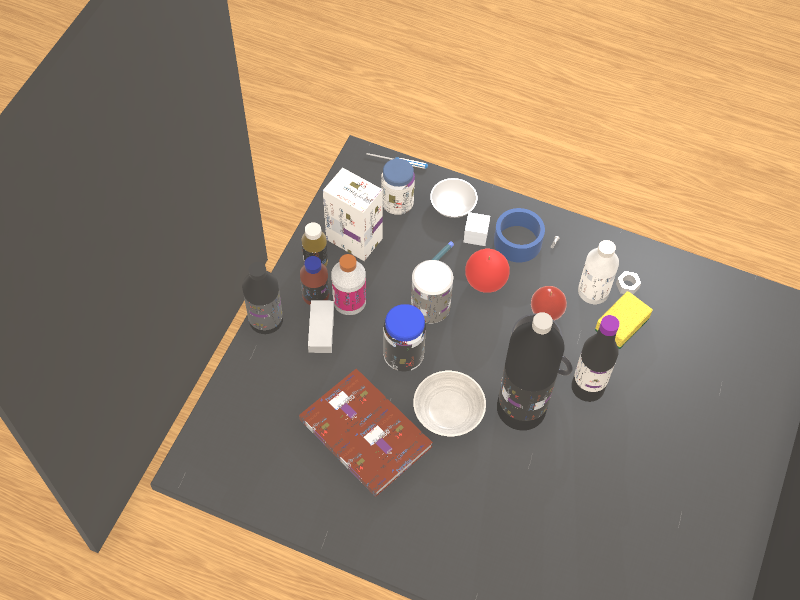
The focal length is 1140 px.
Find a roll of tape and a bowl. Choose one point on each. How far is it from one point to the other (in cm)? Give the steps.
Roll of tape: at (523, 221), depth ≈ 220.5 cm
Bowl: at (453, 197), depth ≈ 224.9 cm
Offset across the image ≈ 14.3 cm
Depth offset = 224.9 − 220.5 = 4.4 cm
Total distance = √(offset across the image² + depth offset²) = √(14.3² + 4.4²) = 15.0 cm
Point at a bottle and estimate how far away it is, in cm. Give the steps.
Location: (598, 273)
Edges: (584, 267), (614, 276)
Size in pixels = √((614 − 584)² + (276 − 267)²) = 31 px
Physical size ≈ 5.5 cm
Distance = focal length × physical size ÷ size in pixels = 1140 × 5.5 ÷ 31 = 202.3 cm
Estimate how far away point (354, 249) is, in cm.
216.0
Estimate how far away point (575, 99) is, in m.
3.23
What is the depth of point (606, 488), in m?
1.95
